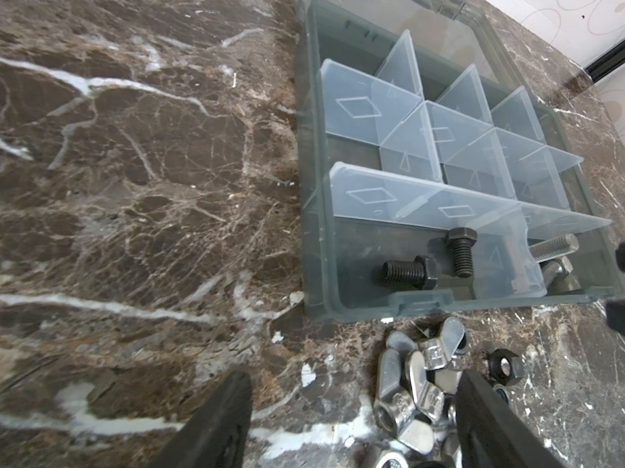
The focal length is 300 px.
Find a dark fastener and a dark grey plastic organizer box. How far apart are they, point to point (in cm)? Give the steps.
Dark fastener: at (417, 273), depth ≈ 19.7 cm
Dark grey plastic organizer box: at (426, 137), depth ≈ 19.4 cm
Difference in the image plane ≈ 8.5 cm
Depth difference = 19.7 - 19.4 = 0.3 cm
Total distance = √(difference in the image plane² + depth difference²) = √(8.5² + 0.3²) = 8.5 cm
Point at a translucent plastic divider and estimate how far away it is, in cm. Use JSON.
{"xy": [464, 98], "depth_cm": 26.2}
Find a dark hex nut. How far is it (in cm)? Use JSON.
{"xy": [505, 363], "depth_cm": 21.7}
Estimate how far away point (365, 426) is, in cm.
16.7
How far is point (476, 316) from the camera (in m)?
0.236
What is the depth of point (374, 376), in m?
0.179
